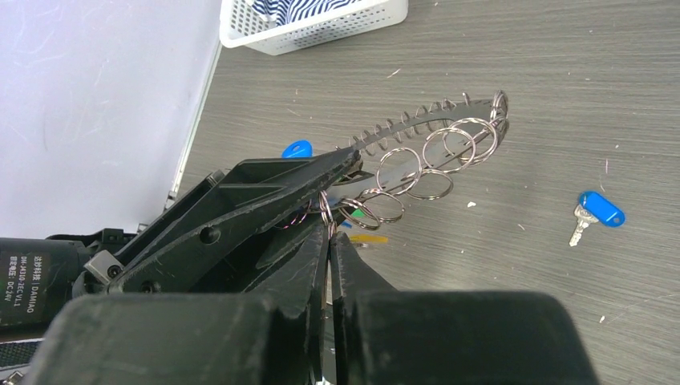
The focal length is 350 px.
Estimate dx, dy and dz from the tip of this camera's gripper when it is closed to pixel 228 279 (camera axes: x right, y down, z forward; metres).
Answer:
(-0.052, 0.024, 0.027)

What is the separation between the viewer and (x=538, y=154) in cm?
43.1

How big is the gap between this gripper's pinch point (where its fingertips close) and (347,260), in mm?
45

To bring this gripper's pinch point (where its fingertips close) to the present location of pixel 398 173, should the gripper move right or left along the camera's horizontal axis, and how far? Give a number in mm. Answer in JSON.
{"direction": "right", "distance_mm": 32}

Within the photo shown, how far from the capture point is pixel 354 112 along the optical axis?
56.9 centimetres

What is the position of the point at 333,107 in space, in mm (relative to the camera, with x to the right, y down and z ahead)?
(-4, -153, 593)

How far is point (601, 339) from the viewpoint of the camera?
368mm

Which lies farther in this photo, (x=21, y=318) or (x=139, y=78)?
(x=139, y=78)

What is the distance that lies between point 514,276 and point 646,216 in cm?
14.9

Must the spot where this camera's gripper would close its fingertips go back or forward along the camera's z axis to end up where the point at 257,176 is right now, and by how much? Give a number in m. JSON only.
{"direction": "forward", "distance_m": 0.057}

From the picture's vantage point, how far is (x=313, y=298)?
0.276 ft

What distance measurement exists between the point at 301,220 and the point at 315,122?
45.0 centimetres

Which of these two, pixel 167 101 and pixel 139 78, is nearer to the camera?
pixel 139 78

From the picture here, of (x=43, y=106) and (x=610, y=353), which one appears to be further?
(x=43, y=106)

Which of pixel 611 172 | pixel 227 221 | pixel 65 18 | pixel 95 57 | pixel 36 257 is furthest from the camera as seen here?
pixel 95 57

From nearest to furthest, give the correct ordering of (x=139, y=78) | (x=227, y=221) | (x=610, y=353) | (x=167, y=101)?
(x=227, y=221) → (x=610, y=353) → (x=139, y=78) → (x=167, y=101)

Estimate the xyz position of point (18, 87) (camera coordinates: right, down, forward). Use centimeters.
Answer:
(-51.5, -17.7, 55.8)

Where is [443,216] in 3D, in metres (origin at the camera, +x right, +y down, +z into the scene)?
(0.146, 0.027, 0.472)

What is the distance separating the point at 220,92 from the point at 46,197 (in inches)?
14.78

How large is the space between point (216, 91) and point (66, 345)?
78.8cm

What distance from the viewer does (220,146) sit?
708mm

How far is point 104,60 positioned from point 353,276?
2.509 ft

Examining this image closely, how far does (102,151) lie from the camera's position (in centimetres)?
68.3

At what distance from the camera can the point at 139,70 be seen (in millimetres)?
708

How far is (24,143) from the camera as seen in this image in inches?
22.84

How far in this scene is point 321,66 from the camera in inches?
24.44

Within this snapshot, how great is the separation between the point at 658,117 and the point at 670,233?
0.128 m
